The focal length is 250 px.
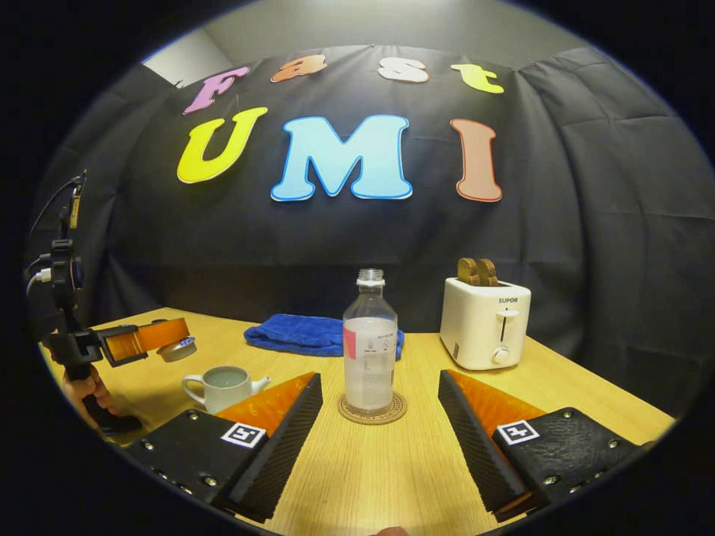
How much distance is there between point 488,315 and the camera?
29.8 centimetres

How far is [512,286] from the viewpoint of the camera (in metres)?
0.327

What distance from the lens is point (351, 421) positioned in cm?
20.5

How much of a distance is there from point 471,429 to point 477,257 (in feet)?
1.717

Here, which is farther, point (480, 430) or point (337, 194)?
point (337, 194)

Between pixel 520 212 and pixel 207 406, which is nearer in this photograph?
pixel 207 406

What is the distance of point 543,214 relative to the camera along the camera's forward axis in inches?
19.02

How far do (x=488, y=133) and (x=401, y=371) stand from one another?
0.738m

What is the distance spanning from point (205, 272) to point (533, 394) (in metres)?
0.774

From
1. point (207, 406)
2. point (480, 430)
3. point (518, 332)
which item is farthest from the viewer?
point (518, 332)

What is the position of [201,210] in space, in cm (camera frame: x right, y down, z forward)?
(-45.1, -18.9, 55.2)

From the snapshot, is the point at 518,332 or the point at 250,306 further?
the point at 250,306

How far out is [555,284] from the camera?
0.468 meters

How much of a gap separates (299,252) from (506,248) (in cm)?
51.0

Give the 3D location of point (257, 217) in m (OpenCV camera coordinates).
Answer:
(-0.250, -0.143, 0.538)

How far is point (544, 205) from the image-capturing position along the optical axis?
48.1cm

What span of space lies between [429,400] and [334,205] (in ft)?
1.550

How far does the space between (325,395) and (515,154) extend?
0.794m

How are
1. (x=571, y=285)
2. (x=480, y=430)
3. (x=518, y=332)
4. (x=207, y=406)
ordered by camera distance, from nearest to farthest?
(x=480, y=430) → (x=207, y=406) → (x=518, y=332) → (x=571, y=285)

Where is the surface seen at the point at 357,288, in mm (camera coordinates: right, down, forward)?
(-1, 53, 535)

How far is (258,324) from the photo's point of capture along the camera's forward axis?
0.556 meters

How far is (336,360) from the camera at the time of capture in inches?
14.84

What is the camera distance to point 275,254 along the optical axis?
54.0 centimetres
